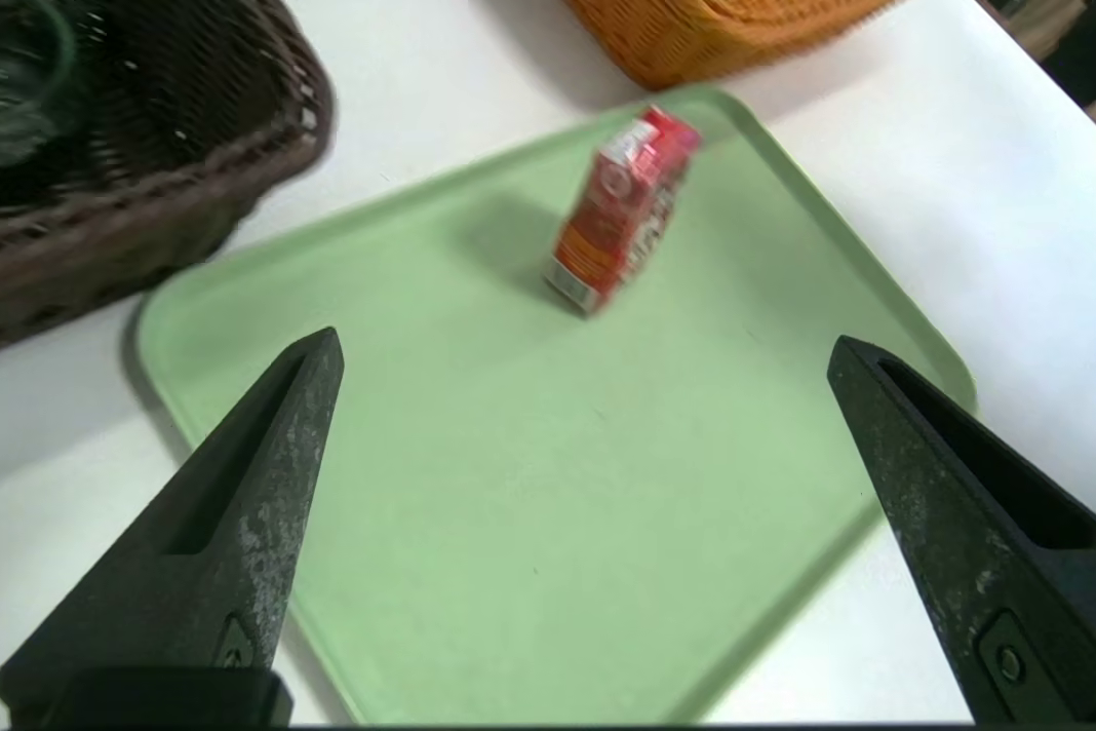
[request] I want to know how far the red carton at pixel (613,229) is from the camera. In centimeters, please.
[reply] Roughly 28 cm.
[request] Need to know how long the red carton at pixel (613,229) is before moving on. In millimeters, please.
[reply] Roughly 97 mm.
